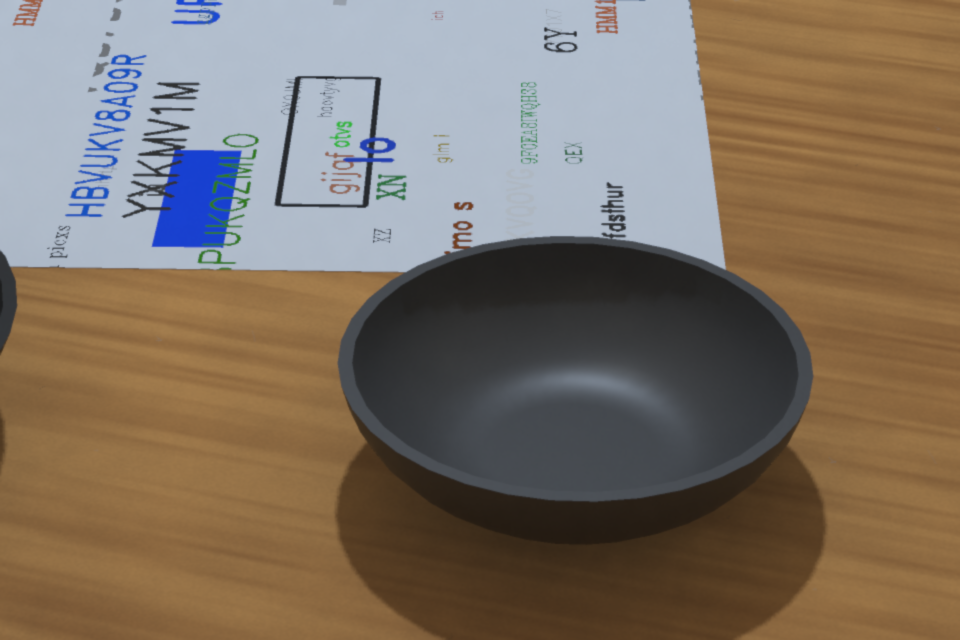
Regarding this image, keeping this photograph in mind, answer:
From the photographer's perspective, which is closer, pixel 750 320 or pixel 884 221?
pixel 750 320

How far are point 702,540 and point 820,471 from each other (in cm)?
3.6

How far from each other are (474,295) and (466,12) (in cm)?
18.2

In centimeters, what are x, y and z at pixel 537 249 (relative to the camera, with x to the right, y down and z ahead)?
(1.3, -1.6, 55.1)

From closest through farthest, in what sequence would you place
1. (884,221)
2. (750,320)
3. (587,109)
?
(750,320)
(884,221)
(587,109)

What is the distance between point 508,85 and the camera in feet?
2.211

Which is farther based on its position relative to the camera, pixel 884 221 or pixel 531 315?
pixel 884 221

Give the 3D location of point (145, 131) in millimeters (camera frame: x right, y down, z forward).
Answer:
(-87, -49, 651)

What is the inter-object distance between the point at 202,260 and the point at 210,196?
30mm

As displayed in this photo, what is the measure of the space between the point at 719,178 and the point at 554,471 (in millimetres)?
138

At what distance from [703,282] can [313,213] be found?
0.384 ft

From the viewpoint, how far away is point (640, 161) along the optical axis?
2.097ft

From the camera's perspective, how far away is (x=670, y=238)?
607 millimetres

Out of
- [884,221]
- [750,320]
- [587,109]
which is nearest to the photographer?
[750,320]

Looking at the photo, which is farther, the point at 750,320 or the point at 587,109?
the point at 587,109

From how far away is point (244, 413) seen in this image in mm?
544

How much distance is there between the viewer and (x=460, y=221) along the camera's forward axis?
24.14 inches

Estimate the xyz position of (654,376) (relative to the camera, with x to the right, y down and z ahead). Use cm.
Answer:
(3.8, 1.2, 54.6)

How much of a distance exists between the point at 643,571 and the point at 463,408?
6.1cm

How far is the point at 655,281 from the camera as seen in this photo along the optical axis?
0.549 metres

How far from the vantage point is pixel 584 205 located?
62.0cm

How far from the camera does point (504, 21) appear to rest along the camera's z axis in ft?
2.318

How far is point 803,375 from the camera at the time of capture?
50.8 cm
